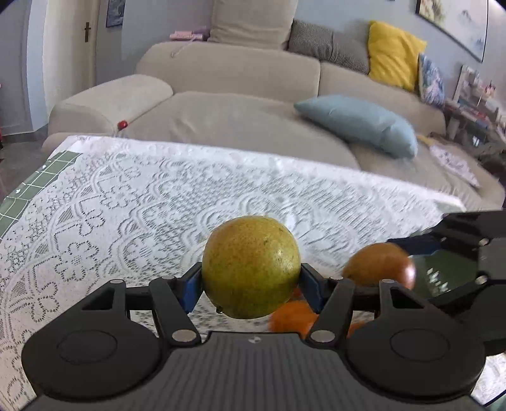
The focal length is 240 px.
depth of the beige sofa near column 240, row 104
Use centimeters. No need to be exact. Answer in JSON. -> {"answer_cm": 81}
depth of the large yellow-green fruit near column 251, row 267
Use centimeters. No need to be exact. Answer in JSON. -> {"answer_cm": 12}
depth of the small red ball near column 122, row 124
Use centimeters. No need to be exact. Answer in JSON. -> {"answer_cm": 62}
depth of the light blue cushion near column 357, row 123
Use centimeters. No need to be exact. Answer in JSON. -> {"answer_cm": 68}
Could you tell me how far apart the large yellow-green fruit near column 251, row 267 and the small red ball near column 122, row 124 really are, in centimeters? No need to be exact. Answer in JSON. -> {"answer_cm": 71}
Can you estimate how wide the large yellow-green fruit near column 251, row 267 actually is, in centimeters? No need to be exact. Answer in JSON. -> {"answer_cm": 6}
